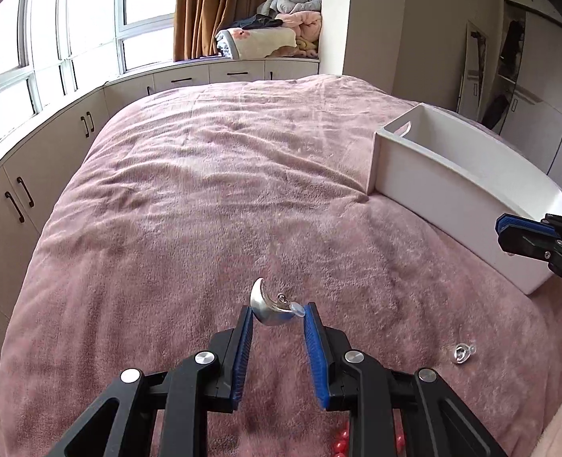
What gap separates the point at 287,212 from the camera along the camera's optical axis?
10.57 inches

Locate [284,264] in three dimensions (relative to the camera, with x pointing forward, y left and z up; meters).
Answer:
(0.217, -0.003, -0.032)

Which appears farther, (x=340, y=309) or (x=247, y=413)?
(x=340, y=309)

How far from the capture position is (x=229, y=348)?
8.5cm

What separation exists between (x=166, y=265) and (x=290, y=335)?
126 mm

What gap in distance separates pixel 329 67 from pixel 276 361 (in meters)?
1.64

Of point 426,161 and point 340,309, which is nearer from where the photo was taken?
point 340,309

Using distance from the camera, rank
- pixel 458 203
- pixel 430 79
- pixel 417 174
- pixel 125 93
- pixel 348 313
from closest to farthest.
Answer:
pixel 348 313 → pixel 458 203 → pixel 417 174 → pixel 125 93 → pixel 430 79

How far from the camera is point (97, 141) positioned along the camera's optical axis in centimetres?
45.8

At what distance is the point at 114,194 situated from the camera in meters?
0.27

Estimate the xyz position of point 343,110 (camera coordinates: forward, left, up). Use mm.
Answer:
(506, -143, 272)

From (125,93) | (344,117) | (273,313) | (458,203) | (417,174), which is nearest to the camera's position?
(273,313)

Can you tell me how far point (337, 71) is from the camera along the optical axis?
4.051ft

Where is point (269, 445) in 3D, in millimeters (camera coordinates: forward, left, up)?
(116, 7, -143)

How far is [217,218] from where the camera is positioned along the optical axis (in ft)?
0.82

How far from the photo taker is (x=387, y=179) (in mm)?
304

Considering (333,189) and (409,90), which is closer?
(333,189)

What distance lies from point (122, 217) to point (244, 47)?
57.72 inches

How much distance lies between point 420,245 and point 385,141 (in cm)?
12.8

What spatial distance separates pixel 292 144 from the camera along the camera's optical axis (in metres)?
0.38

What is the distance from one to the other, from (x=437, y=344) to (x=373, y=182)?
22.3 cm

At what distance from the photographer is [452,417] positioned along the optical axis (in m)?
0.04

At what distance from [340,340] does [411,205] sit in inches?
10.53
